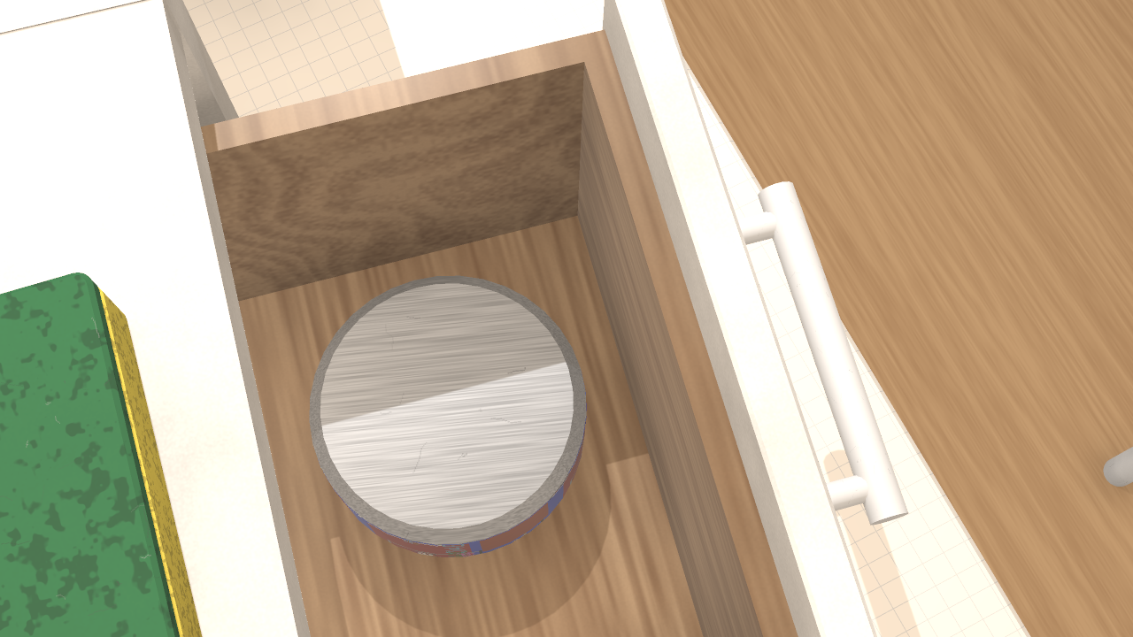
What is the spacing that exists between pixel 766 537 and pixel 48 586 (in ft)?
0.54

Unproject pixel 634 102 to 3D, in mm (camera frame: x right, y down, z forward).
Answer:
(18, -56, 367)

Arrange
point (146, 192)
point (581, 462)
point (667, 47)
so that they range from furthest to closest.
point (581, 462)
point (667, 47)
point (146, 192)

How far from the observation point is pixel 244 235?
42.6 centimetres

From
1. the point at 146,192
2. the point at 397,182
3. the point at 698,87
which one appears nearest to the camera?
the point at 146,192

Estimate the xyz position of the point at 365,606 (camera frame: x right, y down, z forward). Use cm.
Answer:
(-6.3, 9.1, 44.4)

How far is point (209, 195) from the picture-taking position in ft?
1.07

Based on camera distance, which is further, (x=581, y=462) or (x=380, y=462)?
(x=581, y=462)

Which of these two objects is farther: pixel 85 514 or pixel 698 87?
pixel 698 87

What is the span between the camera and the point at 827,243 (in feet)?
4.63

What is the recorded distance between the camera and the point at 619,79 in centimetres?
37.8

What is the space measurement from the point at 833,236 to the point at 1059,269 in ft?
0.74

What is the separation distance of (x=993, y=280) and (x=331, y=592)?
42.77 inches

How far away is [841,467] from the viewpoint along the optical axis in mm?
480

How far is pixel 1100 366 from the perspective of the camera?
137.6 cm

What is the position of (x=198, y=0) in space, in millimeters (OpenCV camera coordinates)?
(-139, -120, 533)

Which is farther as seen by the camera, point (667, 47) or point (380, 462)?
point (380, 462)

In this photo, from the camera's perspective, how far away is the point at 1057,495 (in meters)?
1.34

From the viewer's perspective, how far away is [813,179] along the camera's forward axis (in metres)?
1.43

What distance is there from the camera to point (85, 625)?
0.859 ft

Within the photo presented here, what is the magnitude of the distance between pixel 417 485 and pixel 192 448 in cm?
12.8

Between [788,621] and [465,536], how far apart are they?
4.64 inches

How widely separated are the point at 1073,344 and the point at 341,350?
1.11 m
